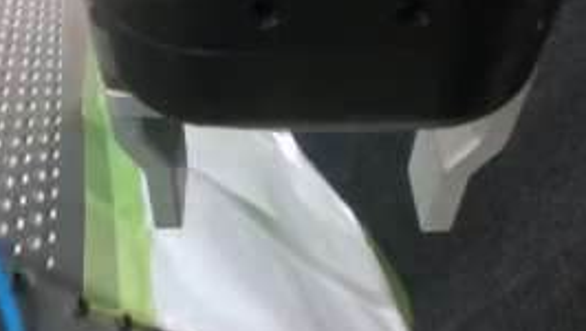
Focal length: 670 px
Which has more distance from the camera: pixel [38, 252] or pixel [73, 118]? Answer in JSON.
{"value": "pixel [73, 118]"}
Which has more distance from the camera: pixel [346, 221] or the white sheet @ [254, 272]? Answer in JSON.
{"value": "pixel [346, 221]"}
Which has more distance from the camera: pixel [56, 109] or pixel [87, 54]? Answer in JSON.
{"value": "pixel [87, 54]"}
